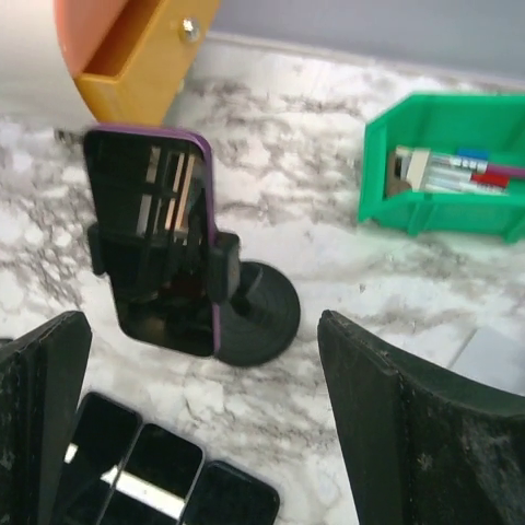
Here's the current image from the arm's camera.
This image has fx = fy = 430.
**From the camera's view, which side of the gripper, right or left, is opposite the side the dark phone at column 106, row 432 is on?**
Right.

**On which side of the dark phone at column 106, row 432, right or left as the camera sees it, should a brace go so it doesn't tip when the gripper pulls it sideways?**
Right.

